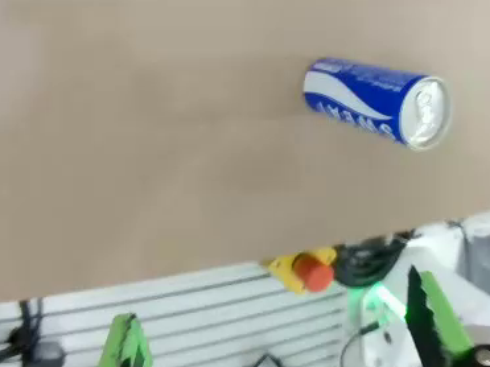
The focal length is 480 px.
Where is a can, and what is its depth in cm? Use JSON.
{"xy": [402, 106], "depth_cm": 30.3}
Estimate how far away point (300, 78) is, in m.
0.412
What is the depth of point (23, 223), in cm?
34.9
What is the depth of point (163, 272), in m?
0.414
